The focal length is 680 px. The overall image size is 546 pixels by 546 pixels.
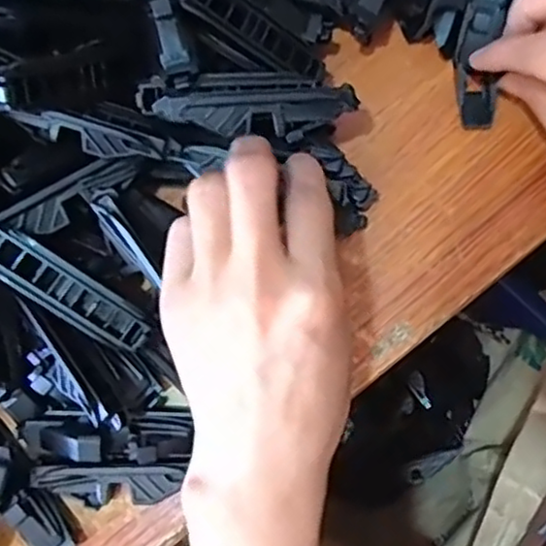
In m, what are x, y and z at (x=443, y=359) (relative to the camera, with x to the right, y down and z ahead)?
(0.181, 0.091, 0.698)

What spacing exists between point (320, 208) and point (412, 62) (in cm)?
12.6

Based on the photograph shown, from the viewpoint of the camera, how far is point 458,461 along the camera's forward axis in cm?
63.8

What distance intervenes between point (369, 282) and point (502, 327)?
1.295ft

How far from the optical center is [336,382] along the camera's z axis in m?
0.239

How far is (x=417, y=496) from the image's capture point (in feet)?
2.133

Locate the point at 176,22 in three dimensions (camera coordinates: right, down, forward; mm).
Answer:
(-39, -101, 279)

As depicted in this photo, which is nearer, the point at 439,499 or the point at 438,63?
the point at 438,63

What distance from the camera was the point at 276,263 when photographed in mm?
230

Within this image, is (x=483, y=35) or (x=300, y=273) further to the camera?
(x=483, y=35)

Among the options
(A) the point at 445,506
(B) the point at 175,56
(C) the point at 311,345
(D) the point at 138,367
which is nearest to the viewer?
(C) the point at 311,345

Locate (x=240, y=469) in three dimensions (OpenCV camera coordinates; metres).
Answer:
(-0.011, 0.070, 0.242)

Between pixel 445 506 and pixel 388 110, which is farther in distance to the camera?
pixel 445 506

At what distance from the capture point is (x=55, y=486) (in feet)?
0.994

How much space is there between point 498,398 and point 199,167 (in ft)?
1.488

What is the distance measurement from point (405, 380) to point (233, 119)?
0.478 m

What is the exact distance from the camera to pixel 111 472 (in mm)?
297

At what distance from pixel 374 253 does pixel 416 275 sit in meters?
0.022

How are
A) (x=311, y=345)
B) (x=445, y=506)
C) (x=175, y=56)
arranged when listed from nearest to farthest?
(x=311, y=345) < (x=175, y=56) < (x=445, y=506)

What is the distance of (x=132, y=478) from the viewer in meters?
0.296

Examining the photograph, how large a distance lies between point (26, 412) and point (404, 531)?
0.418m

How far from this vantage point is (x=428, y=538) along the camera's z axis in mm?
605

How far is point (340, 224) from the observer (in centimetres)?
31.3
